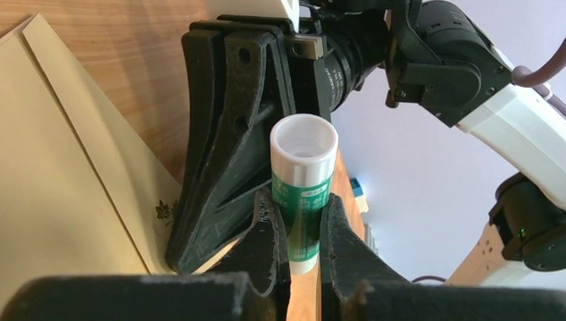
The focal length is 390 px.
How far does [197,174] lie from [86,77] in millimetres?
69

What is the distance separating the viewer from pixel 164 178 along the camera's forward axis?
223 millimetres

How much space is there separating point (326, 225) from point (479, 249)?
438mm

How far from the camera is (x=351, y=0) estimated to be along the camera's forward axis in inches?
8.98

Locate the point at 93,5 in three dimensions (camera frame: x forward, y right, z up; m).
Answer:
(0.204, -0.098, 0.080)

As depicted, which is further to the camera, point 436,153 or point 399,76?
point 436,153

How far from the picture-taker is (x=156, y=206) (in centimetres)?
21.0

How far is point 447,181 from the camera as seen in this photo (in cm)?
83.8

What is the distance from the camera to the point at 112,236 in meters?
0.178

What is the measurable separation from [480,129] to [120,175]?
257 mm

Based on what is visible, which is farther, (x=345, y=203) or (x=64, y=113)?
(x=345, y=203)

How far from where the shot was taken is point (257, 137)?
0.203 meters

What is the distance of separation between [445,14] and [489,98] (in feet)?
0.228

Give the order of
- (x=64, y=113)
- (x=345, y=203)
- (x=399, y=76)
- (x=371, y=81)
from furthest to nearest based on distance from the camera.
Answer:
(x=371, y=81), (x=345, y=203), (x=399, y=76), (x=64, y=113)

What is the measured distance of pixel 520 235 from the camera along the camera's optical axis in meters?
0.389

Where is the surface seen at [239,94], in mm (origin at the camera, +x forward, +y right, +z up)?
(187, -20, 32)

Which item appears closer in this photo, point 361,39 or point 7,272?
point 7,272

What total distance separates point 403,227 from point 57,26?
0.847 m

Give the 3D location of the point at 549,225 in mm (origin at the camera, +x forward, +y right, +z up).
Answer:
(364, 265, -65)

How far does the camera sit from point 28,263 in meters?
0.140

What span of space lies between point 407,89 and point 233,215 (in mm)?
142

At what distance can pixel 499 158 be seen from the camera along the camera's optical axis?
79.8cm

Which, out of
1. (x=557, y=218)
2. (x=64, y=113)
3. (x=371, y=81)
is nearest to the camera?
(x=64, y=113)
